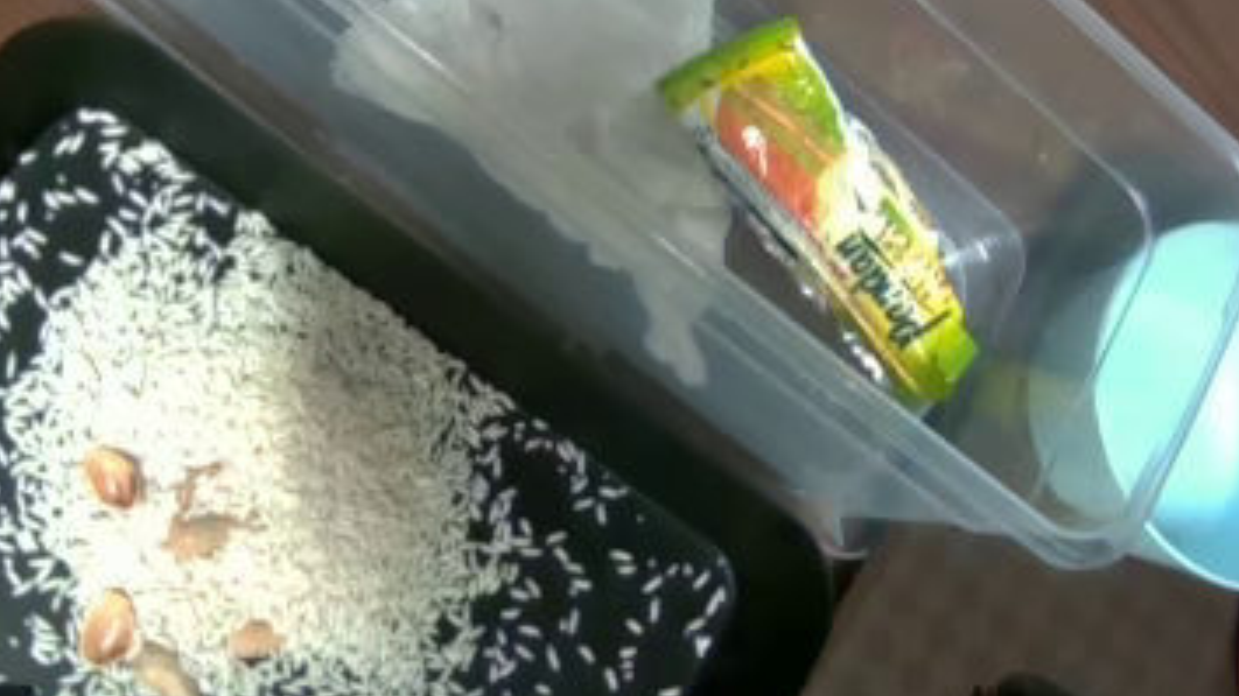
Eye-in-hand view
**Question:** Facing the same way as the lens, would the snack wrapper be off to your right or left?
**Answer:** Right.

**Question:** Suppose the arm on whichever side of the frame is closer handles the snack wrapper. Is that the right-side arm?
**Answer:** Yes.

